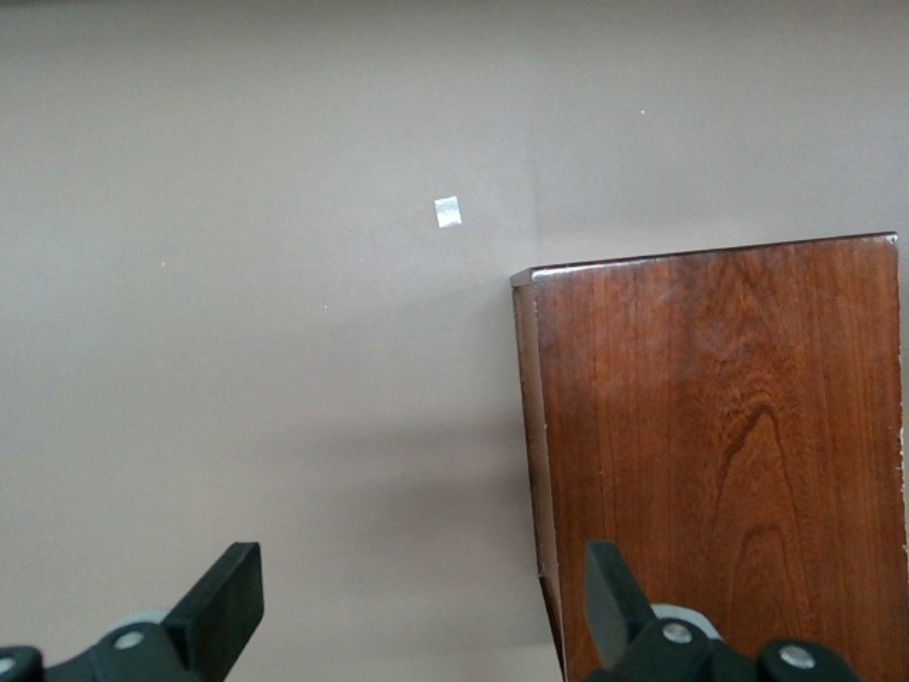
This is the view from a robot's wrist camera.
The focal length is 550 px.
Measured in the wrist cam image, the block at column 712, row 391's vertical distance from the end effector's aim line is 0.4 inches up.
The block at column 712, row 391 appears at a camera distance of 15.3 inches.
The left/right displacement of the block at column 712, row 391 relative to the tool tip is 7.5 inches to the right.
